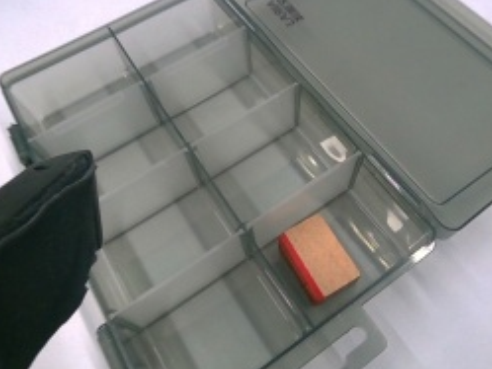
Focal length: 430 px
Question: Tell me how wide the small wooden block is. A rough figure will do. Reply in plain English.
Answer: That'd be about 25 millimetres.

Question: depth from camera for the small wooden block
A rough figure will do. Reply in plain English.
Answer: Around 197 millimetres.

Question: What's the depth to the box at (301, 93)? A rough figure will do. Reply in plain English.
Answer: It's roughly 222 millimetres from the lens.

